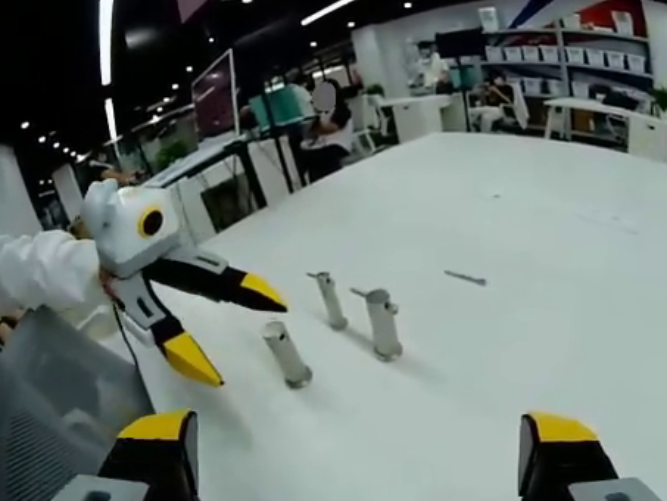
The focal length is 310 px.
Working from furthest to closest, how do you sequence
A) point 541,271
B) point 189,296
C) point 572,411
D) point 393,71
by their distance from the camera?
1. point 393,71
2. point 189,296
3. point 541,271
4. point 572,411

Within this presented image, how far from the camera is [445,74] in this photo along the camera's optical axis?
3.867m

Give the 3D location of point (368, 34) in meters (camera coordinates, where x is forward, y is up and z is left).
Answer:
(4.902, 4.115, -0.621)

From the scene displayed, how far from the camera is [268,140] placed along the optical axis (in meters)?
2.176

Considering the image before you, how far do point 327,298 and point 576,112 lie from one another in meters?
5.139

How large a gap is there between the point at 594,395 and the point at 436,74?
4.880m

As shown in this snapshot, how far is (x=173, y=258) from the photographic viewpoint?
10.42 inches

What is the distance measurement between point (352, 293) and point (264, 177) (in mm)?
1989

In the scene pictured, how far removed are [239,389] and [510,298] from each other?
0.282m

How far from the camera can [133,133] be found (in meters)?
4.212

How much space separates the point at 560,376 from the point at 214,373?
0.849 ft

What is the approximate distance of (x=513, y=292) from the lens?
0.938 ft

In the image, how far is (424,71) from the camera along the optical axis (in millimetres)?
4173

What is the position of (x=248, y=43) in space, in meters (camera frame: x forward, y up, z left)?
(1.702, 1.387, 0.569)

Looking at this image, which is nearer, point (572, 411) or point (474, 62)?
point (572, 411)

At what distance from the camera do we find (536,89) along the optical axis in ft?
12.256

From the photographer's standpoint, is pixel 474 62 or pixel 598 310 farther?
pixel 474 62

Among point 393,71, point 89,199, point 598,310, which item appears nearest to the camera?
point 89,199

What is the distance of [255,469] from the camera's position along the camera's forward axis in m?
0.188

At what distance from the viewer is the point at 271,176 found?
2.202 metres

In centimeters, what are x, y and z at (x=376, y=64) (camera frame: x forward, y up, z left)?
(510.4, 351.1, -76.0)

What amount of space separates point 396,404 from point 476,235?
0.278 meters

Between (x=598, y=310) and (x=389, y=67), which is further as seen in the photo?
(x=389, y=67)
